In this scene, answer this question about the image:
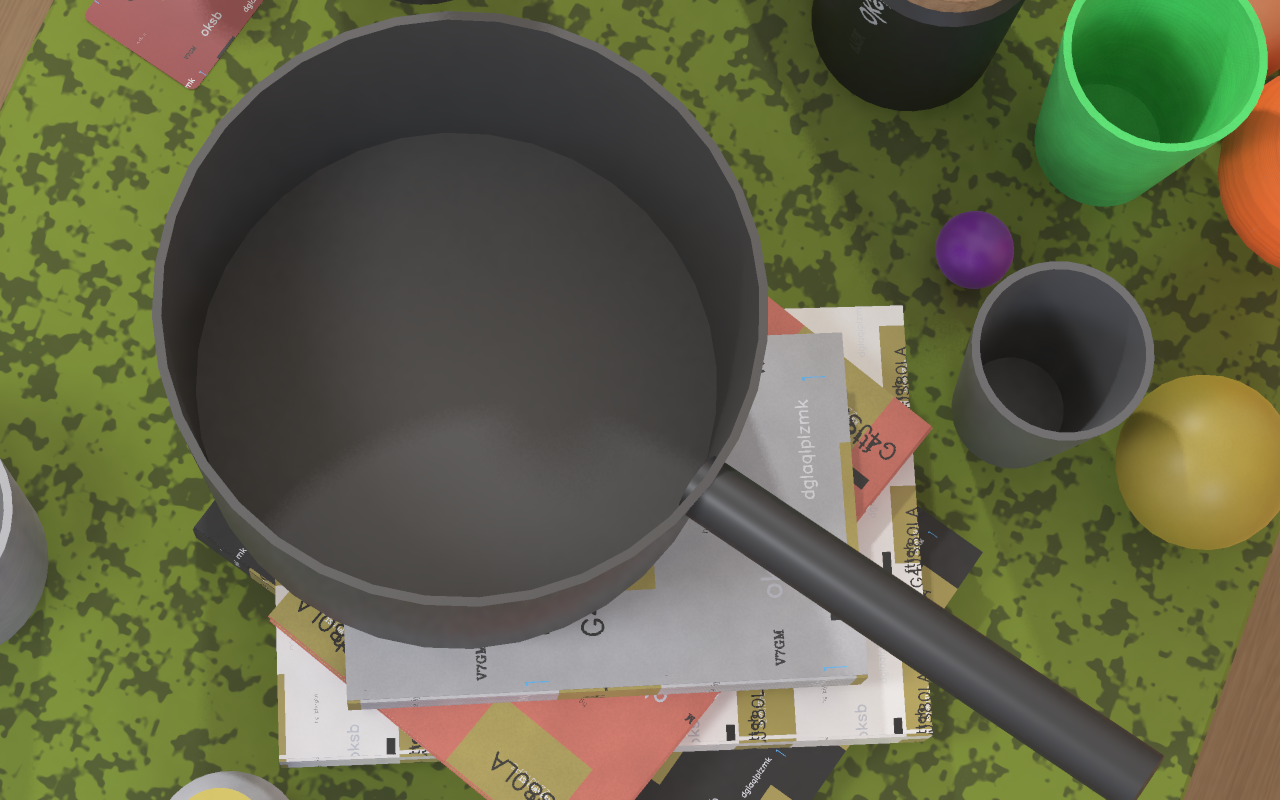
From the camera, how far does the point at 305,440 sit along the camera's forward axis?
1.057m

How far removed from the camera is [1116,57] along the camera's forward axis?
116.4cm

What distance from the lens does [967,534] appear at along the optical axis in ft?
3.758

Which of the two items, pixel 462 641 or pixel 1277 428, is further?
pixel 1277 428

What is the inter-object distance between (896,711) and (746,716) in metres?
0.056

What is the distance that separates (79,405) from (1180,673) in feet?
1.429

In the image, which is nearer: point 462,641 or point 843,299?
point 462,641

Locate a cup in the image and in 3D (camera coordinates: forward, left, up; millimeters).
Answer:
(1145, 92), at (1180, -202, 123)

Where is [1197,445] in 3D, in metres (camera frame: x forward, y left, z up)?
(1.093, -0.206, -0.017)

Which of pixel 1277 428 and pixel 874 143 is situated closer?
pixel 1277 428

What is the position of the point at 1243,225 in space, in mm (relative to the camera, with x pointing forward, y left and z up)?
(1140, -233, 67)

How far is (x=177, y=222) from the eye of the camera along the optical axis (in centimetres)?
96.3

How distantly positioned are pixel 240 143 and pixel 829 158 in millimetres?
280

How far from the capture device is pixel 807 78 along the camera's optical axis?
118.3 cm

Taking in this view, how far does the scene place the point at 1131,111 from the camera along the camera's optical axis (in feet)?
3.889

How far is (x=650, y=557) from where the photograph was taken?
3.284ft

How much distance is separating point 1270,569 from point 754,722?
823mm

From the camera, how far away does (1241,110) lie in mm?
1080
